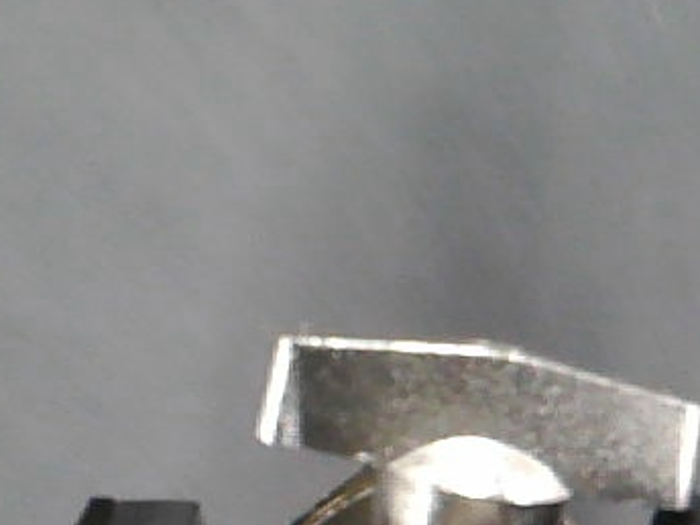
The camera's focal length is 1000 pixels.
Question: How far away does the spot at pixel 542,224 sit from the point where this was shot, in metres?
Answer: The depth is 0.437 metres.

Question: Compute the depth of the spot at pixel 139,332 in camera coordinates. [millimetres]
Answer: I'd estimate 427 millimetres.

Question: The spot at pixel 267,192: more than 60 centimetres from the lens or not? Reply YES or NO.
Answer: NO.

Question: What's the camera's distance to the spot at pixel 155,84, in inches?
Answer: Depth: 18.5 inches.

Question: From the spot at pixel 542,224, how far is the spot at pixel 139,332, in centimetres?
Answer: Approximately 17.7 centimetres.

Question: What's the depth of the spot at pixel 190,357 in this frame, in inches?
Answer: Approximately 16.6 inches.

